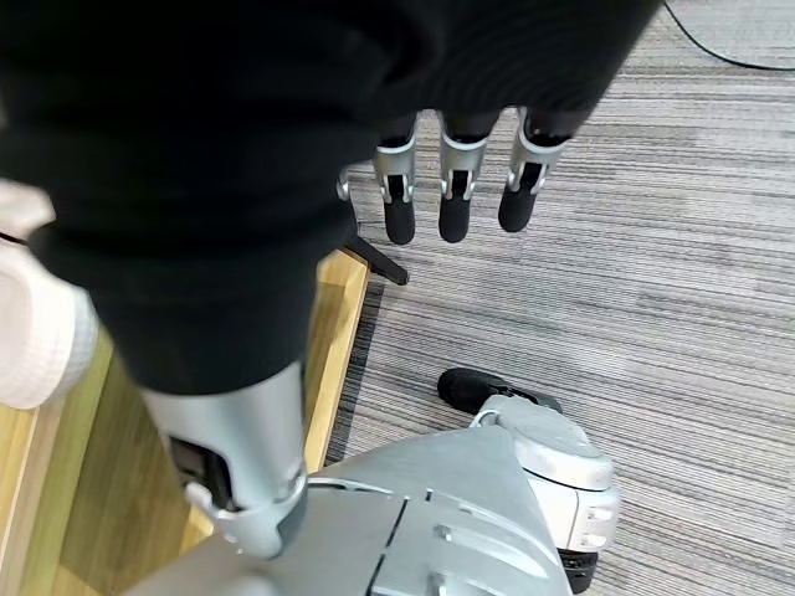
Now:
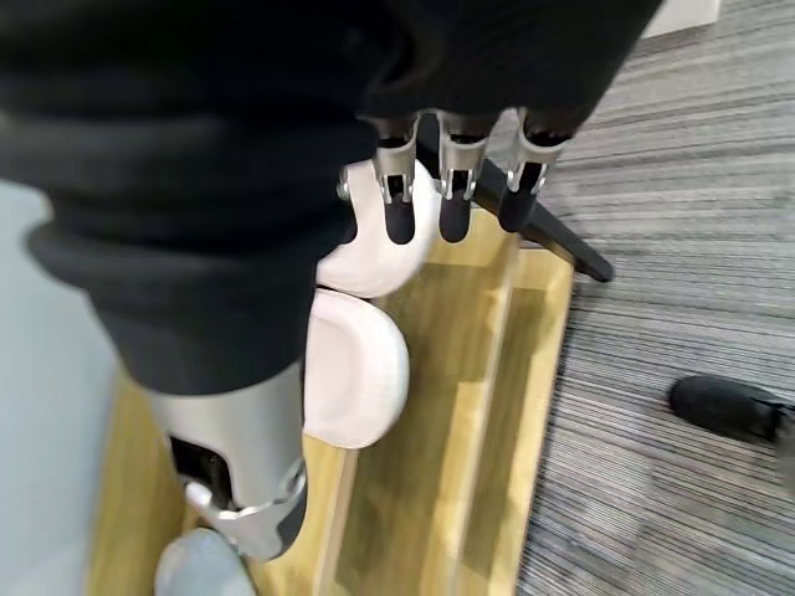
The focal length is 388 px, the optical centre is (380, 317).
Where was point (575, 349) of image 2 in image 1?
[375, 343]
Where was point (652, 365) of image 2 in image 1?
[430, 357]
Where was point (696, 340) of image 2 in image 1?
[460, 337]
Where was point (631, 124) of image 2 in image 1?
[429, 153]
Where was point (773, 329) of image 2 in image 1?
[510, 330]
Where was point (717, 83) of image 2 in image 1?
hidden
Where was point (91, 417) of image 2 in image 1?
out of view
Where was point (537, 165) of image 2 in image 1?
on the gripper
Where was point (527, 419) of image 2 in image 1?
[322, 404]
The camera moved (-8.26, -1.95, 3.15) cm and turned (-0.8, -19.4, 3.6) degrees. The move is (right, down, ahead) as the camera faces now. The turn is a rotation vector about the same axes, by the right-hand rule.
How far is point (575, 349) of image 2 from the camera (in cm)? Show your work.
Match in image 1: (375, 343)
Lens distortion: small
With the camera's turn undone = (375, 343) rotated by (0.8, 19.4, -3.6) degrees = (513, 335)
Parallax in x = 513 - 575 = -62 px
Pixels from centre = 513 - 380 = 133 px
Depth = (focal length · move right - pixels from centre · move ahead) / parallax = (388 · (-8.26) - 133 · 3.15) / (-62) = (-3204.88 - 418.95) / (-62) = -3623.83 / (-62) = 58.4 cm
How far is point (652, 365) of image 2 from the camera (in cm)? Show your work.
Match in image 1: (430, 357)
Lens distortion: small
With the camera's turn undone = (430, 357) rotated by (0.8, 19.4, -3.6) degrees = (578, 348)
Parallax in x = 578 - 652 = -74 px
Pixels from centre = 578 - 380 = 198 px
Depth = (focal length · move right - pixels from centre · move ahead) / parallax = (388 · (-8.26) - 198 · 3.15) / (-74) = (-3204.88 - 623.7) / (-74) = -3828.58 / (-74) = 51.7 cm
